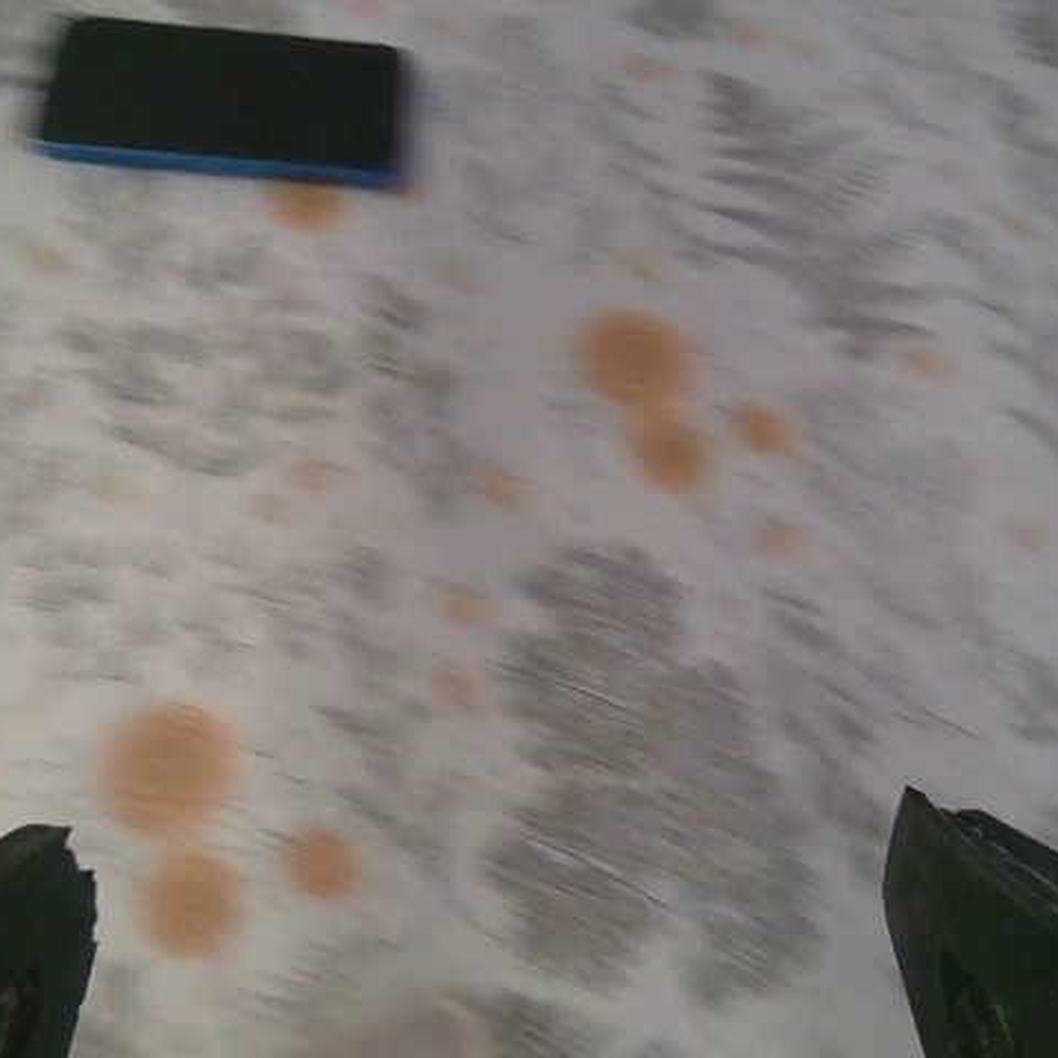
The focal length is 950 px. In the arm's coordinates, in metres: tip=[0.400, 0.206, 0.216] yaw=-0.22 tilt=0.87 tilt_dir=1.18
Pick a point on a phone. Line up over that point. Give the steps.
Phone: at (170, 98)
Going straight down, the gripper lands at: (380, 921)
Gap right in the image ≈ -0.098 m
Gap up in the image ≈ 0.301 m
Image right, in the arm's axes = (cos(yaw), sin(yaw)) = (cos(-0.22), sin(-0.22)) = (0.976, -0.218)
Image up, in the arm's axes = (-sin(yaw), cos(yaw)) = (0.218, 0.976)
Move = gap right * image right + gap up * image up = -0.098 * (0.976, -0.218) + 0.301 * (0.218, 0.976) = (-0.030, 0.315) m
Goal = tip + move = (0.400, 0.206) + (-0.030, 0.315) = (0.370, 0.521) m
Length of the move = sqrt((-0.030)^2 + 0.315^2) = 0.316 m
Lined up to begin with (within 0.02 m)? 0.316 >= 0.02, so no
